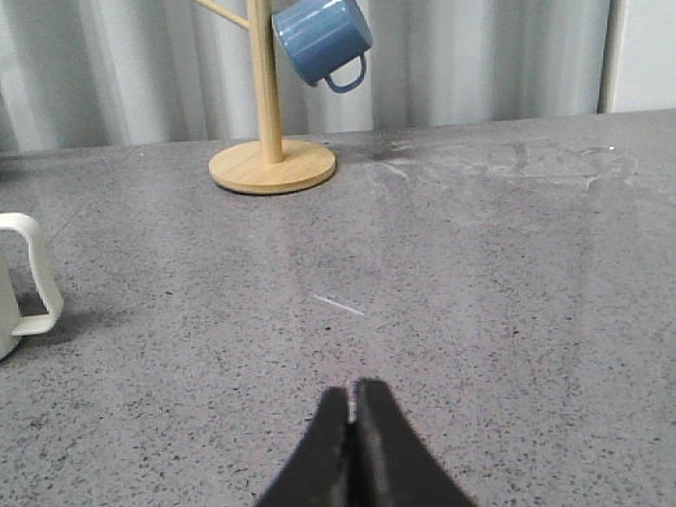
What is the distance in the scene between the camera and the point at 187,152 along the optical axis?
0.730 meters

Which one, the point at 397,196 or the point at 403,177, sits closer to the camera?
the point at 397,196

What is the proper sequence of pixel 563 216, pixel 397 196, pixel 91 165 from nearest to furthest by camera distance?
pixel 563 216 < pixel 397 196 < pixel 91 165

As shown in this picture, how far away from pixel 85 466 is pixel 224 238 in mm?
243

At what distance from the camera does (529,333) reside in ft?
1.207

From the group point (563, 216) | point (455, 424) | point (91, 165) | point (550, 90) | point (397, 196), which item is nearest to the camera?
point (455, 424)

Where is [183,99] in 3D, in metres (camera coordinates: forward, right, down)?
(0.778, -0.185, -0.185)

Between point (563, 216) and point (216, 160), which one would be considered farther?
point (216, 160)

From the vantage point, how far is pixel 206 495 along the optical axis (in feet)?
0.913

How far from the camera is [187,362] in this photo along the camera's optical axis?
1.210 ft

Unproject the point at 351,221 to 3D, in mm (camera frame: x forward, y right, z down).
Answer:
(530, 11, -27)

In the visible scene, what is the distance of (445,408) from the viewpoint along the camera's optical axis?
0.315 metres

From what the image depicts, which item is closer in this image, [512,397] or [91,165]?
[512,397]

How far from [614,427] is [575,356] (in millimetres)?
55

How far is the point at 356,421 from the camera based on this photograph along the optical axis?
0.321 feet

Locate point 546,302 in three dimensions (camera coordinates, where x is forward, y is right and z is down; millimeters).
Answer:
(397, 131, 31)

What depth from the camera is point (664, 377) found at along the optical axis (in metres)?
0.325

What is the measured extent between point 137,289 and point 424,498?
40.4 centimetres

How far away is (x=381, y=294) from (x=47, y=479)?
217mm

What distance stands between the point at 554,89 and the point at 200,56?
16.58 inches

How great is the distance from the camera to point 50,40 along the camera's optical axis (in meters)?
0.736

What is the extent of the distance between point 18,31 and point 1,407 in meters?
0.528

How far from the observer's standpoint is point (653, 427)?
0.964 ft
